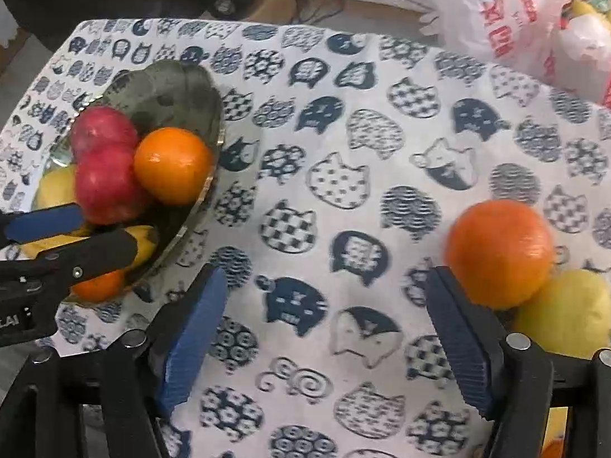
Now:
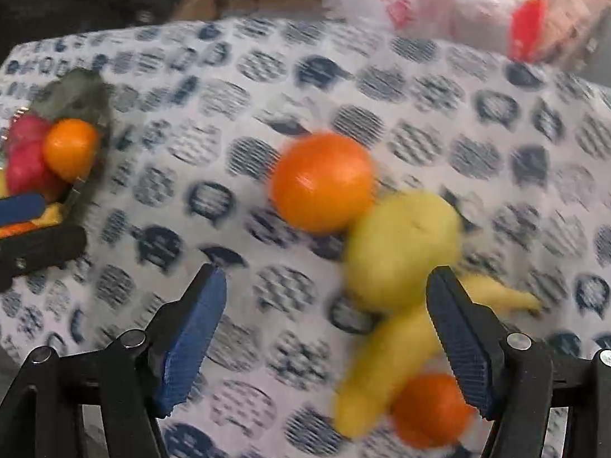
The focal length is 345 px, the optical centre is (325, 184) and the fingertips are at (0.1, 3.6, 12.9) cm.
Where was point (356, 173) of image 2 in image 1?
[543, 251]
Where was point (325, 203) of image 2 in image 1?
[513, 279]
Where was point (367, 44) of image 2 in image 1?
[524, 93]
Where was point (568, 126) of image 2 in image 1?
out of view
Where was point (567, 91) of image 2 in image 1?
out of view
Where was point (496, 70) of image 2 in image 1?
out of view
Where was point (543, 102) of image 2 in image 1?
out of view
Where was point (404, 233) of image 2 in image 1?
[584, 319]
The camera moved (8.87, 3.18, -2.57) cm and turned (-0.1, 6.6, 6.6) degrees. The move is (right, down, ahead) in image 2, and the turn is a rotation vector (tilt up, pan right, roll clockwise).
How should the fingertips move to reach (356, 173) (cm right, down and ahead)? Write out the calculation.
In image 1: (543, 251)
Lens distortion: too large to triangulate
Estimated depth ≈ 20.3 cm
Right of the camera = (x - centre x) · depth / focal length = (356 - 325) · 20.3 / 345 = 1.8 cm
Down from the camera = (y - centre y) · depth / focal length = (173 - 184) · 20.3 / 345 = -0.6 cm
From the fingertips = (right, down, depth) - fingertips = (1.8, -0.6, 20.3) - (0.1, 3.6, 12.9) = (1.7, -4.2, 7.4) cm
Would the fingertips close on that exact spot? no
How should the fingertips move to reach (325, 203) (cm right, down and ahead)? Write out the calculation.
In image 1: (513, 279)
Lens distortion: too large to triangulate
Estimated depth ≈ 20.0 cm
Right of the camera = (x - centre x) · depth / focal length = (325 - 325) · 20.0 / 345 = 0.0 cm
Down from the camera = (y - centre y) · depth / focal length = (203 - 184) · 20.0 / 345 = 1.1 cm
From the fingertips = (right, down, depth) - fingertips = (0.0, 1.1, 20.0) - (0.1, 3.6, 12.9) = (-0.1, -2.5, 7.1) cm
Would the fingertips close on that exact spot? no
